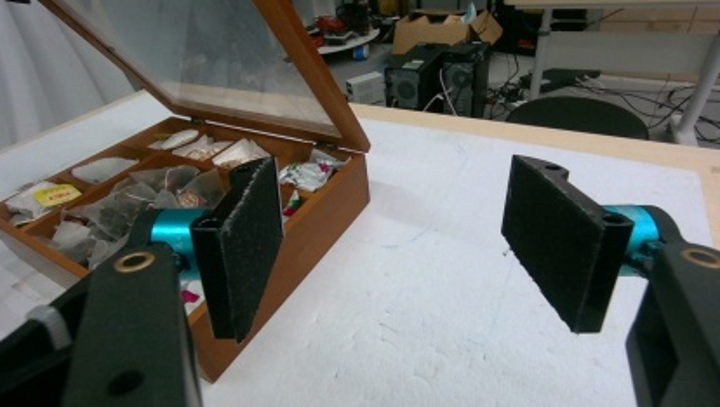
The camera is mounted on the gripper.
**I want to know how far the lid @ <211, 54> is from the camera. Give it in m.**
roughly 0.29 metres

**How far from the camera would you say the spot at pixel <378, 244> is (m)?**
roughly 0.30 metres

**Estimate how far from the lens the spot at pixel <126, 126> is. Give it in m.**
roughly 0.57 metres

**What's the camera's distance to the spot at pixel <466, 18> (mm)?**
roughly 2336 millimetres

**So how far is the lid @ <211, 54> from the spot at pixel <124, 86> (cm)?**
roughly 179 centimetres

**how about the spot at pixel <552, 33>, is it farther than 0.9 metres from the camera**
yes

